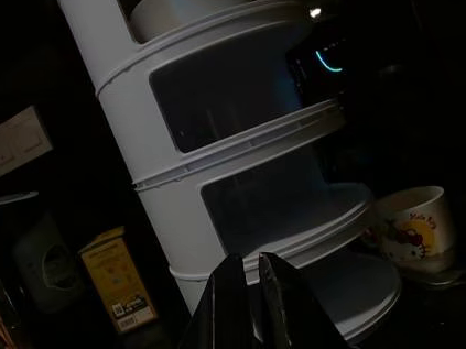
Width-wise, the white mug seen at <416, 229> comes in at 7.7 cm.
